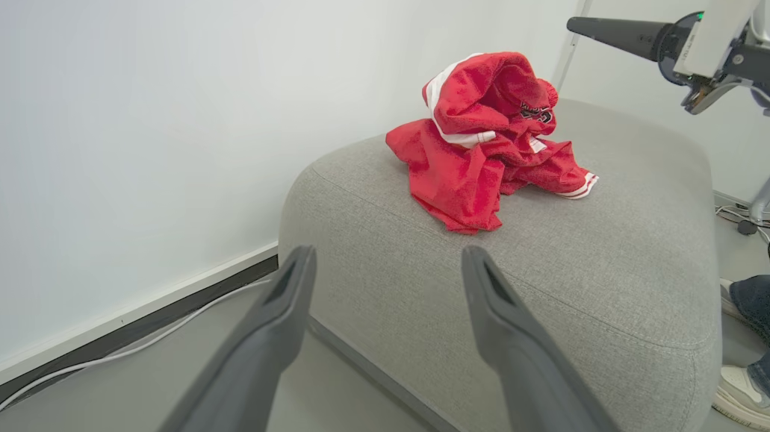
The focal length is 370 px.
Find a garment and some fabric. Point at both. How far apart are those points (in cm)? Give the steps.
Garment: pixel (474, 151), depth ≈ 35.6 cm
Fabric: pixel (626, 310), depth ≈ 31.0 cm
Offset in the image plane ≈ 19.1 cm
Depth offset = 35.6 - 31.0 = 4.6 cm
Straight-line distance = √(offset in the image plane² + depth offset²) = √(19.1² + 4.6²) = 19.6 cm
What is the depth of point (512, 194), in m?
0.42
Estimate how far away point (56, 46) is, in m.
0.34
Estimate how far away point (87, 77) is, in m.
0.37
